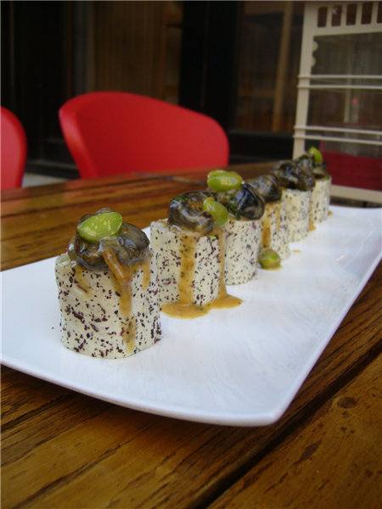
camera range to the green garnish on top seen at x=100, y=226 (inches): 9.5
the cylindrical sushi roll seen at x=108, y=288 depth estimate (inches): 9.6
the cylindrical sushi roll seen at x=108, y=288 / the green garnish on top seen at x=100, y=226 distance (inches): 0.8
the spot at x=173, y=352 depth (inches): 9.7
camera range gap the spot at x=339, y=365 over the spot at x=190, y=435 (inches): 1.3
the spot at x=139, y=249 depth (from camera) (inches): 9.6
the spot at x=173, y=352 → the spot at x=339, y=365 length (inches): 2.1
